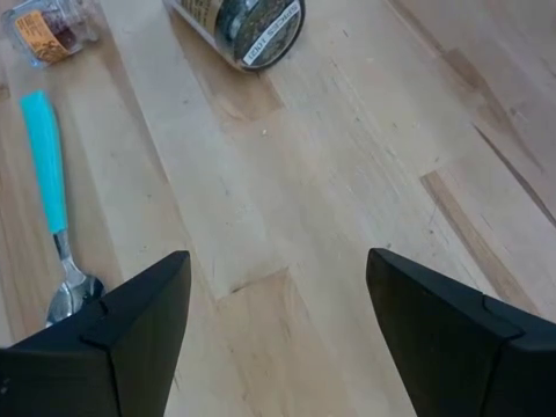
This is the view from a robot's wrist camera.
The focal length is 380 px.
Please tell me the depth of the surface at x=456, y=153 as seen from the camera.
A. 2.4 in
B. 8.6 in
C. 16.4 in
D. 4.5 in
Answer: B. 8.6 in
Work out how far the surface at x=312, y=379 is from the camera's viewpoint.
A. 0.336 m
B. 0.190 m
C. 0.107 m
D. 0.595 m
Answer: B. 0.190 m
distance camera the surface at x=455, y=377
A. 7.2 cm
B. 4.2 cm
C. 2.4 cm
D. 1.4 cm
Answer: A. 7.2 cm
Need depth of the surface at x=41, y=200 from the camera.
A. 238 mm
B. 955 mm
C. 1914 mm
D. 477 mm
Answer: A. 238 mm
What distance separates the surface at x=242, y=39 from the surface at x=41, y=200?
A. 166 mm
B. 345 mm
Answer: A. 166 mm
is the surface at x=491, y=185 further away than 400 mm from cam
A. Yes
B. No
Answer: B. No
